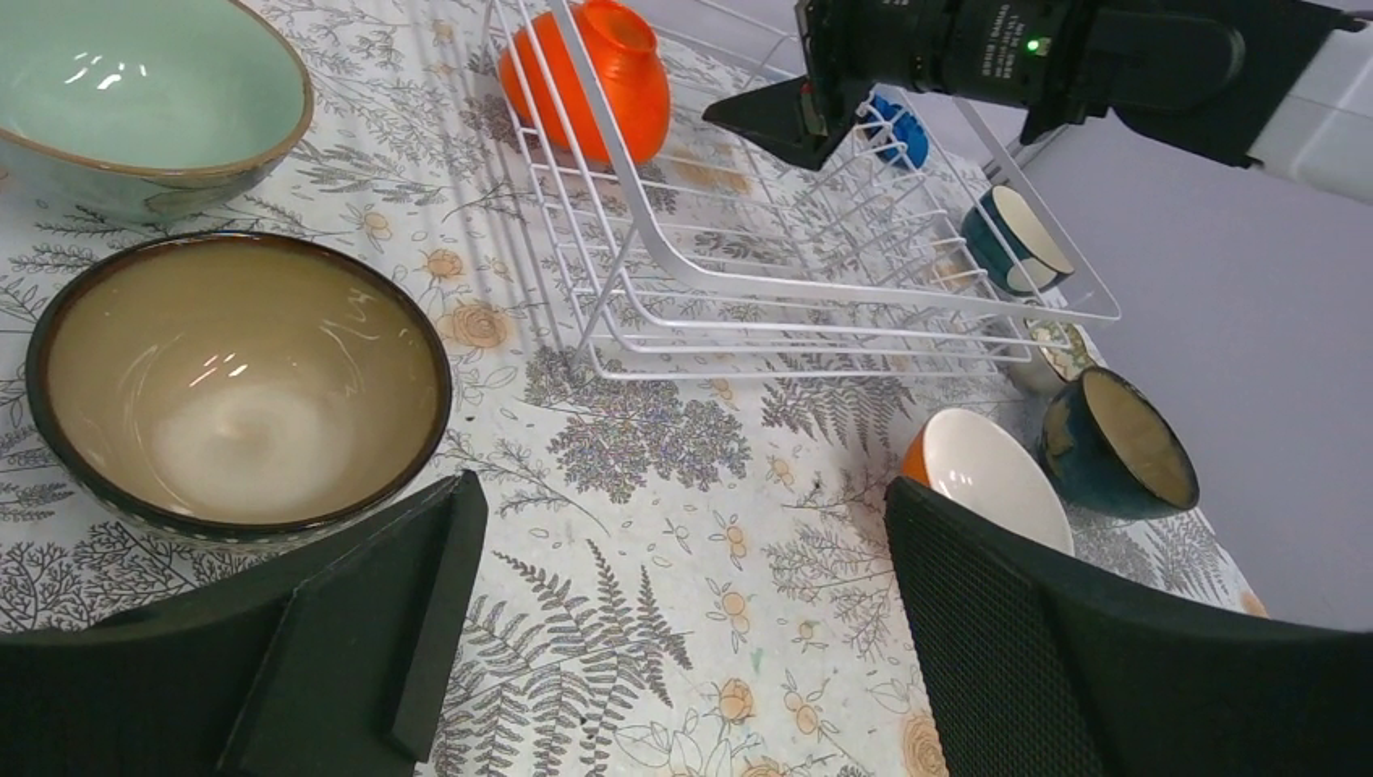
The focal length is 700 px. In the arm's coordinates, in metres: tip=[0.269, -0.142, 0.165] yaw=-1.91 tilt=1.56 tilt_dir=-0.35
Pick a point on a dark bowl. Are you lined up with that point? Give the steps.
Dark bowl: pixel (1113, 457)
Spot straight below the gripper: (471, 678)
Error right in the picture ≈ 0.397 m
Error up in the picture ≈ 0.190 m
Picture right, in the arm's axes = (cos(yaw), sin(yaw)) = (cos(-1.91), sin(-1.91)) = (-0.333, -0.943)
Picture up, in the arm's axes = (-sin(yaw), cos(yaw)) = (0.943, -0.333)
Move = error right × picture right + error up × picture up = 0.397 × (-0.333, -0.943) + 0.190 × (0.943, -0.333) = (0.047, -0.438) m
Target = tip + move = (0.269, -0.142) + (0.047, -0.438) = (0.316, -0.580) m
Length of the move = √(0.047² + (-0.438)²) = 0.441 m
Lined up (within 0.02 m)? 0.441 ≥ 0.02, so no
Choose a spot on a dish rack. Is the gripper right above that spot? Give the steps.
Dish rack: pixel (722, 233)
Spot straight below the gripper: (471, 678)
Error right in the picture ≈ 0.118 m
Error up in the picture ≈ 0.325 m
Picture right, in the arm's axes = (cos(yaw), sin(yaw)) = (cos(-1.91), sin(-1.91)) = (-0.333, -0.943)
Picture up, in the arm's axes = (-sin(yaw), cos(yaw)) = (0.943, -0.333)
Move = error right × picture right + error up × picture up = 0.118 × (-0.333, -0.943) + 0.325 × (0.943, -0.333) = (0.267, -0.219) m
Target = tip + move = (0.269, -0.142) + (0.267, -0.219) = (0.536, -0.361) m
Length of the move = √(0.267² + (-0.219)²) = 0.345 m
Lined up (within 0.02 m)? 0.345 ≥ 0.02, so no
